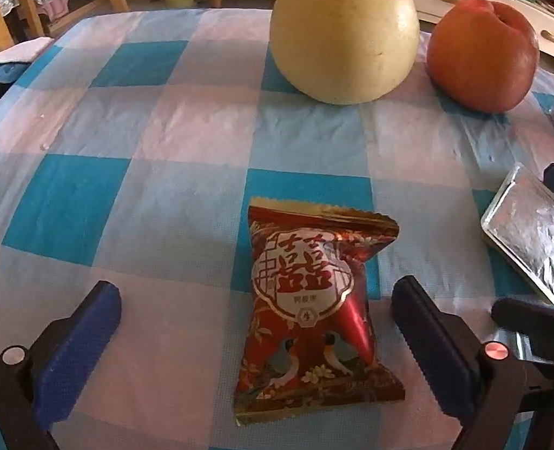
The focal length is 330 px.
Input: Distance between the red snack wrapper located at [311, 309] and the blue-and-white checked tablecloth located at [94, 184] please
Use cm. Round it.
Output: 11
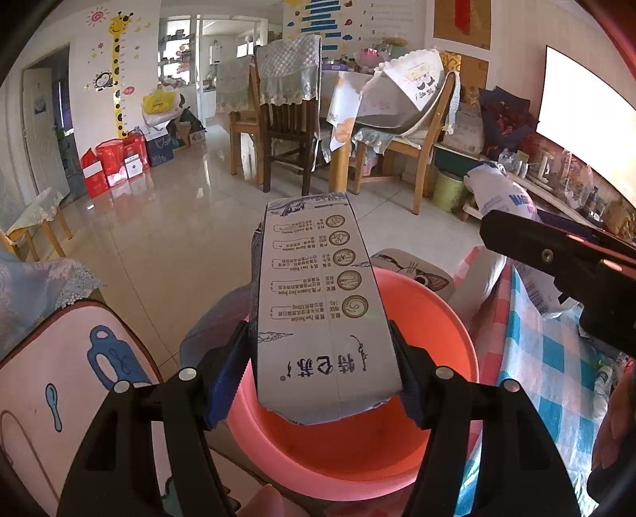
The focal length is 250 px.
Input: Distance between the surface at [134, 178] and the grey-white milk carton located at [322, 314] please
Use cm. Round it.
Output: 268
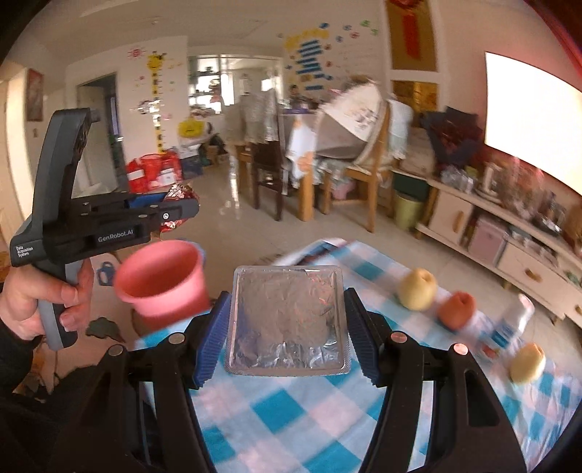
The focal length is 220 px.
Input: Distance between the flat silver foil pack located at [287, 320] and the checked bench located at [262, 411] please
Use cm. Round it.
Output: 23
